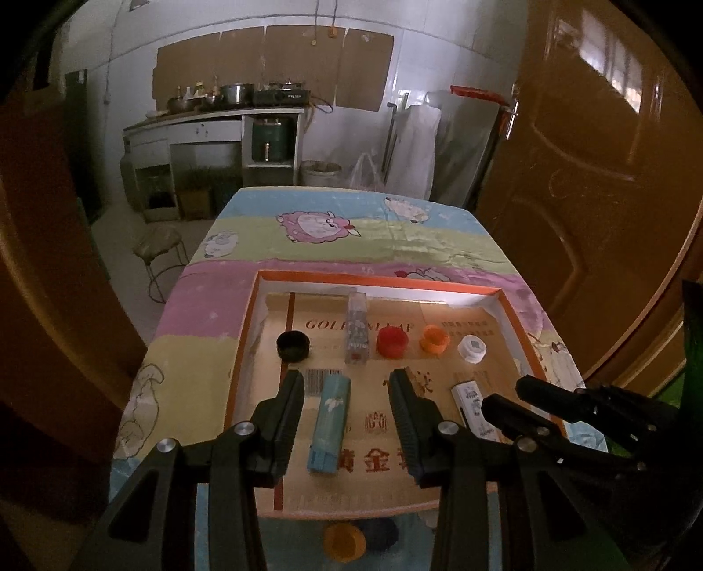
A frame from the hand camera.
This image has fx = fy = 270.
- Can you estimate how far the surface at (281,332) is from the surface at (428,161)?
a) 24.3 in b) 51.4 in c) 108.6 in
- b
- If I'm looking through this camera, how far away is the surface at (480,323)?
a) 18.7 in b) 11.8 in
- b
- Would the surface at (479,128) be more than 60 in from the camera in this shot?
a) Yes b) No
- b
- How far would I have to move to get from the surface at (186,119) to the surface at (480,323) in a straight line?
a) 327.0 in b) 66.5 in c) 113.0 in d) 192.2 in
- b
- Tell me if the surface at (428,161) is nearer to the camera than 20 in.
a) Yes b) No
- b
- What's the distance to the surface at (186,119) from the camera position?
a) 63.2 in b) 98.5 in c) 26.0 in d) 40.5 in
- d
- What depth would a depth sensor at the camera report for the surface at (281,332)?
a) 10.1 in b) 7.1 in
- a
